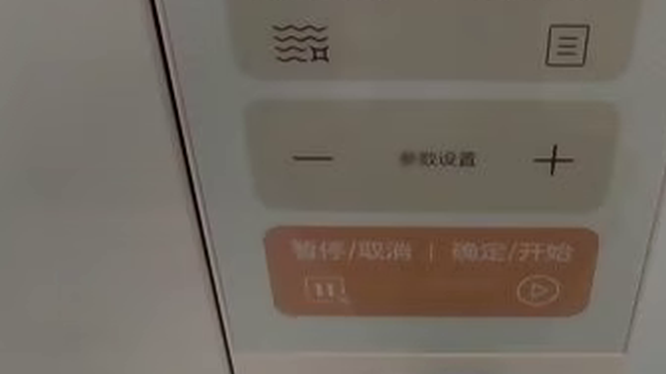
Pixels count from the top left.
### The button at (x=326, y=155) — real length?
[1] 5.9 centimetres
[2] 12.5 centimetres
1

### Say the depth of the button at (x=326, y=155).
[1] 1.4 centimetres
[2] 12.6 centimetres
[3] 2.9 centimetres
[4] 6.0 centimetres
2

